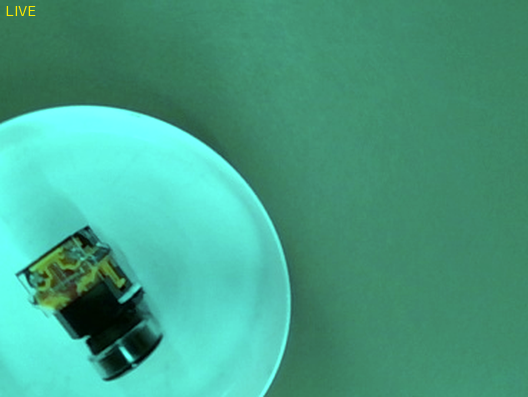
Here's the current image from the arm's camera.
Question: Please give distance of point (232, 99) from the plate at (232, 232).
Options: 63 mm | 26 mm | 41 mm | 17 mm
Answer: 63 mm

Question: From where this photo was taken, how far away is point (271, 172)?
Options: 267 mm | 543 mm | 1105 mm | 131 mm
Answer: 267 mm

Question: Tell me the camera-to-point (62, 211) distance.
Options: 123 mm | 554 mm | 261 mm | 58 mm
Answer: 261 mm

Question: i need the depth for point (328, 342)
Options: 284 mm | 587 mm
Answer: 284 mm

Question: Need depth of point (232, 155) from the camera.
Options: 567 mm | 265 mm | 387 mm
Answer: 265 mm

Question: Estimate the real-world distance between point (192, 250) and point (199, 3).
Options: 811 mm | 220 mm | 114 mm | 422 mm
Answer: 114 mm

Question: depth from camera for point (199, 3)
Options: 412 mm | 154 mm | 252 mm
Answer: 252 mm

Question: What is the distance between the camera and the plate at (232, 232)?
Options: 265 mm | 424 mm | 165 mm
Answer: 265 mm

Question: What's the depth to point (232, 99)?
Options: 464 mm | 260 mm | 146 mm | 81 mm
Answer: 260 mm

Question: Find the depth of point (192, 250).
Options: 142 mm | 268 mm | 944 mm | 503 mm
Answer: 268 mm

